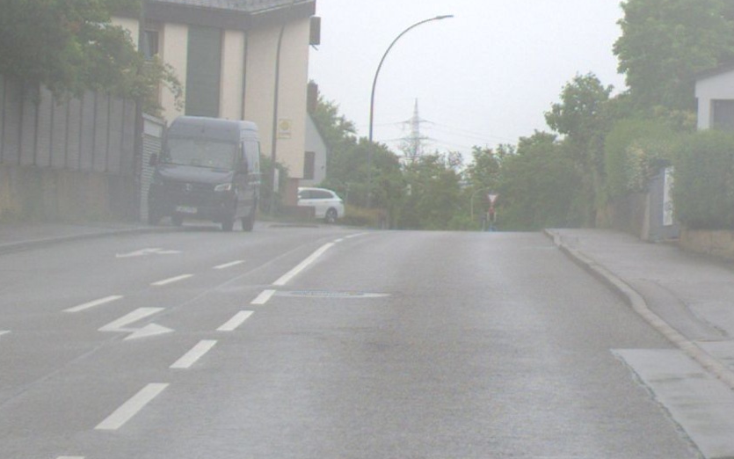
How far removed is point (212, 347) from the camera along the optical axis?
73.1 feet

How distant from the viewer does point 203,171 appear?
69.3 meters

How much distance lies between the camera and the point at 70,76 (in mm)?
58094

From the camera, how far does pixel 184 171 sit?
6964 centimetres

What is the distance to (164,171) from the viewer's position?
239 ft

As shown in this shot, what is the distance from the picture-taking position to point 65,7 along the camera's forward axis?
55.6 meters

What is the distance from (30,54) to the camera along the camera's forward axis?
5596 centimetres
